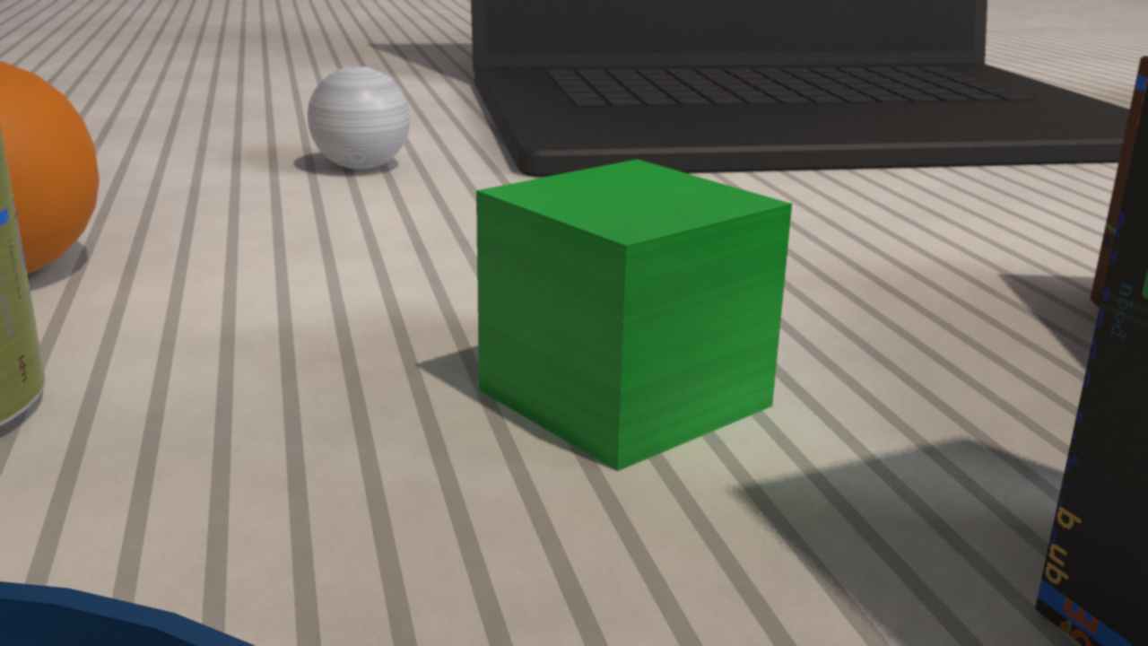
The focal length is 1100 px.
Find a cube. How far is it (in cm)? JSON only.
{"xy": [630, 305], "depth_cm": 23.6}
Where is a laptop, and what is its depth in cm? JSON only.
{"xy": [769, 88], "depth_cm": 63.7}
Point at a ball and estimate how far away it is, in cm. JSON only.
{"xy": [358, 117], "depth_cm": 46.9}
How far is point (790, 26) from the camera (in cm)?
72.3
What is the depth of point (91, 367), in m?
0.296
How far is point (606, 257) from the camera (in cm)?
23.5
